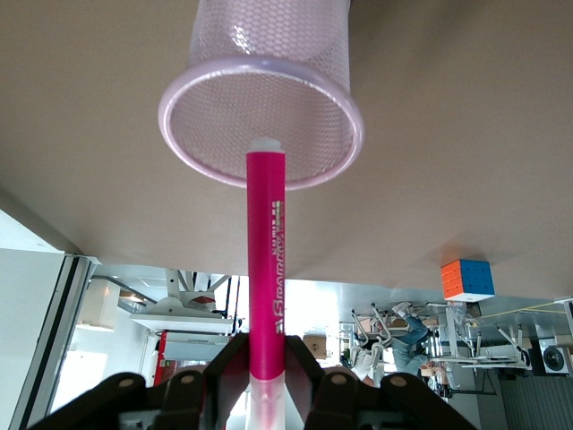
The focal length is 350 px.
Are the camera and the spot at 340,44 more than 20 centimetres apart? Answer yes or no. No
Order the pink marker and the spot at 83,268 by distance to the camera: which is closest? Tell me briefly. The pink marker, by the look of it.
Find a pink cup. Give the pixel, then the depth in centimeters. 180,89, 12.6 centimetres
